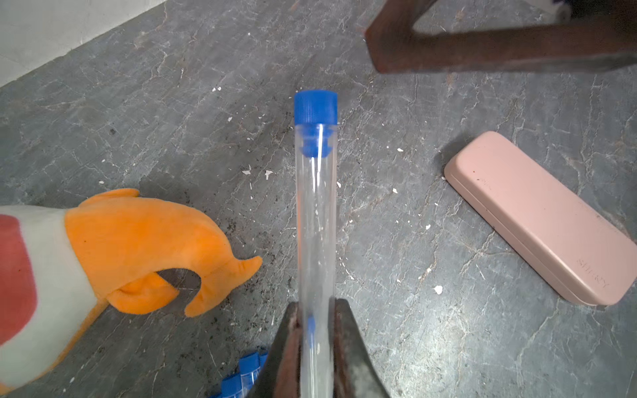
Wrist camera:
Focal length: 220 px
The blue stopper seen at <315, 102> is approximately 1.1 cm in width.
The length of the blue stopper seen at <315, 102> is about 1.5 cm.
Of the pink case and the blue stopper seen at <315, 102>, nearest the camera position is the blue stopper.
